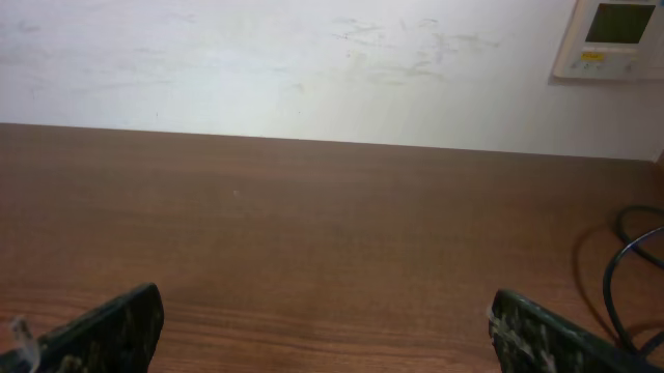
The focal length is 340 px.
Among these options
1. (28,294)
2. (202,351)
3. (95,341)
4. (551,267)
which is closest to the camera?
(95,341)

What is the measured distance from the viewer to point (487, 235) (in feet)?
1.323

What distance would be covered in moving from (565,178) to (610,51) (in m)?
0.206

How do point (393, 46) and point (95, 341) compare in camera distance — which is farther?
point (393, 46)

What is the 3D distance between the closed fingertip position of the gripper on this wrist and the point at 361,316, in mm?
219

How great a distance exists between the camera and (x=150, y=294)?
89mm

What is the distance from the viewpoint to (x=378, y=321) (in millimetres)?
292

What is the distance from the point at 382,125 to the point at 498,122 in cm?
20.6

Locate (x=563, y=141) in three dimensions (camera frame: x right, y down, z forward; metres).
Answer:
(0.428, -0.080, 0.609)

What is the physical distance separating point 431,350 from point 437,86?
1.438ft

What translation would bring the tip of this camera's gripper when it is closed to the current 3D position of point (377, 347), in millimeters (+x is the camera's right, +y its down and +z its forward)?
(39, 97, 176)

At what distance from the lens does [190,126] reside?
631 mm

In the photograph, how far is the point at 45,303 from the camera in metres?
0.292

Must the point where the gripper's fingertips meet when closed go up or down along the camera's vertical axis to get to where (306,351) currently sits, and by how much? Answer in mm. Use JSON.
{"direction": "down", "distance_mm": 97}

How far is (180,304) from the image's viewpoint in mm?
299

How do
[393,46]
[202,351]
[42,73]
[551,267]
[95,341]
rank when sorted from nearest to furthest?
1. [95,341]
2. [202,351]
3. [551,267]
4. [393,46]
5. [42,73]

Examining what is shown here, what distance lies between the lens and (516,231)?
41.4 centimetres

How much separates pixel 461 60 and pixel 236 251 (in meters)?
0.459

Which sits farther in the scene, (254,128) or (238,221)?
(254,128)

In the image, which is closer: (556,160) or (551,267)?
(551,267)

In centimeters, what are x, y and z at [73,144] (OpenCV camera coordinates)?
(-43.9, -7.0, 57.2)

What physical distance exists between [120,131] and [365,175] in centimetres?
47.4

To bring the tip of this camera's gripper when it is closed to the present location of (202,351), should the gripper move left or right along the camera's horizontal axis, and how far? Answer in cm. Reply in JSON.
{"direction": "left", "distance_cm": 9.8}

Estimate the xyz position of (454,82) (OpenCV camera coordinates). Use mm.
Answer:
(212, -174, 567)

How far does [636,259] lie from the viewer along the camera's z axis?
1.236ft

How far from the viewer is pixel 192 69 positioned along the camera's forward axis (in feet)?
1.895

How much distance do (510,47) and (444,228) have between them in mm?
335
